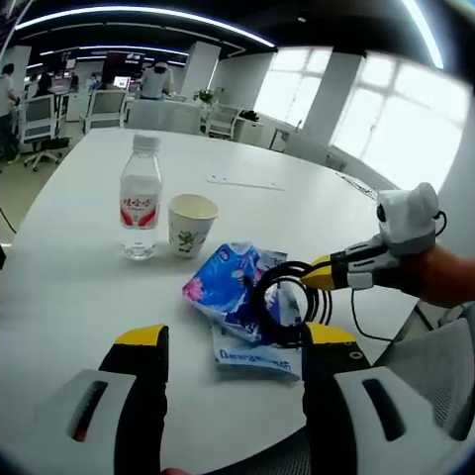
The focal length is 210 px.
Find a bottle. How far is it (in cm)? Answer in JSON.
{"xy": [141, 182], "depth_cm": 21.2}
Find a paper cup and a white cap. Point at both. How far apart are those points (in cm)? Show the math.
Paper cup: pixel (188, 230), depth ≈ 27.8 cm
White cap: pixel (142, 142), depth ≈ 19.3 cm
Difference across the image ≈ 9.9 cm
Depth difference = 27.8 - 19.3 = 8.5 cm
Straight-line distance = √(difference across the image² + depth difference²) = √(9.9² + 8.5²) = 13.0 cm
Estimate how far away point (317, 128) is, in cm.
281.6
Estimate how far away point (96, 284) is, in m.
0.222
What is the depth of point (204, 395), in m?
0.166
